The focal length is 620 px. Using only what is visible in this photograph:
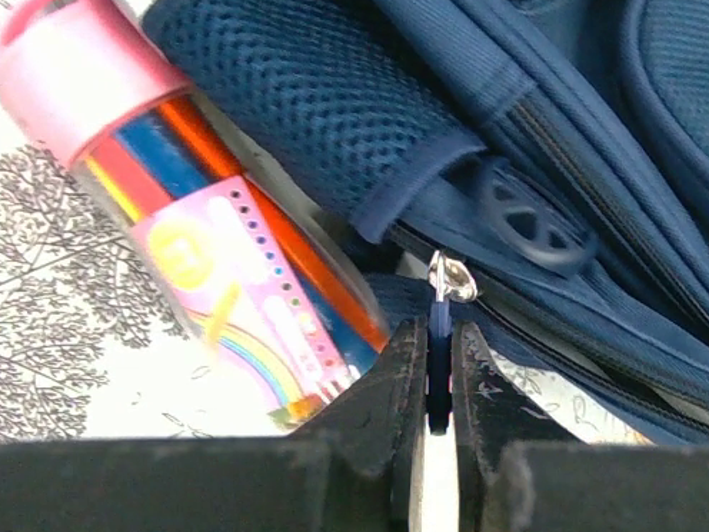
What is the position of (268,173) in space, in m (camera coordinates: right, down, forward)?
(-0.023, -0.026, 0.178)

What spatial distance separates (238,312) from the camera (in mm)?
160

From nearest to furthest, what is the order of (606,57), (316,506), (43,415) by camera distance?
(316,506), (606,57), (43,415)

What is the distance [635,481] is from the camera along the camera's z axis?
0.031 meters

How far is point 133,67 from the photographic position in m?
0.159

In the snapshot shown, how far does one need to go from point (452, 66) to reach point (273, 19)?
42mm

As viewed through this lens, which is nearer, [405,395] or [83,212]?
[405,395]

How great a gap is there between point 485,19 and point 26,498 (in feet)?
0.429

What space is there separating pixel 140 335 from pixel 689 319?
6.08 inches

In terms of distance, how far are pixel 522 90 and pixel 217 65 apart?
2.68 inches

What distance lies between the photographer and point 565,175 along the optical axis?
13.3 centimetres

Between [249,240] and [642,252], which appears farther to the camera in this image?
[249,240]

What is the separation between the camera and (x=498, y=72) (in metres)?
0.135

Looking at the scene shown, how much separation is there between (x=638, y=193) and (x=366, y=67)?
68mm

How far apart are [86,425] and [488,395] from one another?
140 millimetres

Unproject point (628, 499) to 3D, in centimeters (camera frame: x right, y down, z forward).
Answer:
(1.4, 1.2, 3.0)

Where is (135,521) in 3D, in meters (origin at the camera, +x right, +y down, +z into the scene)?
(-0.011, 0.013, 0.034)

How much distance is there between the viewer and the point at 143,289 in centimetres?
19.7

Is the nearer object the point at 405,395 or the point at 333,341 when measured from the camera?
the point at 405,395

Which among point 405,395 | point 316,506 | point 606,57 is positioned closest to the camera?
point 316,506

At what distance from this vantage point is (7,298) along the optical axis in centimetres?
18.6

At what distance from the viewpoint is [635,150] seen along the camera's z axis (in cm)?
13.0

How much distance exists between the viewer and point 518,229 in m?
0.136
